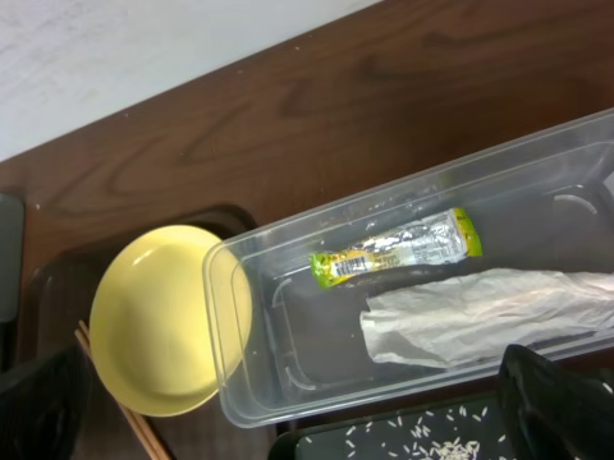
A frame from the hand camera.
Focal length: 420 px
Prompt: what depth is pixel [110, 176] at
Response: Roughly 50.5 cm from the viewpoint.

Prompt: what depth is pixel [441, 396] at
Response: Roughly 33.6 cm from the viewpoint.

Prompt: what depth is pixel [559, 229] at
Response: Roughly 34.3 cm from the viewpoint.

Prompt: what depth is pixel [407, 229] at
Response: Roughly 34.0 cm from the viewpoint.

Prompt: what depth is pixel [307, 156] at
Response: Roughly 43.3 cm from the viewpoint.

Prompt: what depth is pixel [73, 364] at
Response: Roughly 8.8 cm from the viewpoint.

